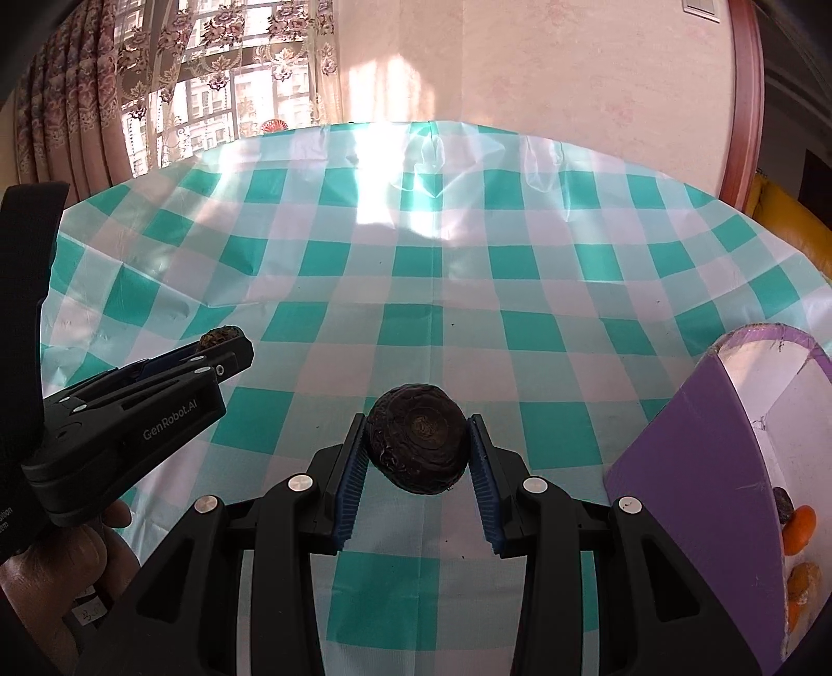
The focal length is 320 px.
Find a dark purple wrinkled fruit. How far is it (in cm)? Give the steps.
Location: (417, 428)
Edge pixels: (414, 384), (421, 494)
Size in pixels = √((421 - 414)² + (494 - 384)²) = 110 px
True size ≈ 4.0 cm
Distance = focal length · true size / size in pixels = 320 · 4.0 / 110 = 11.6 cm
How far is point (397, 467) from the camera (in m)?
0.102
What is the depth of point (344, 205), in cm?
39.1
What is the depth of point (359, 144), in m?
0.366
